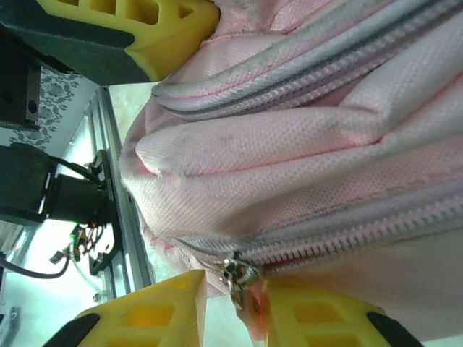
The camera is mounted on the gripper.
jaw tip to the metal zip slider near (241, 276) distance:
0.6 inches
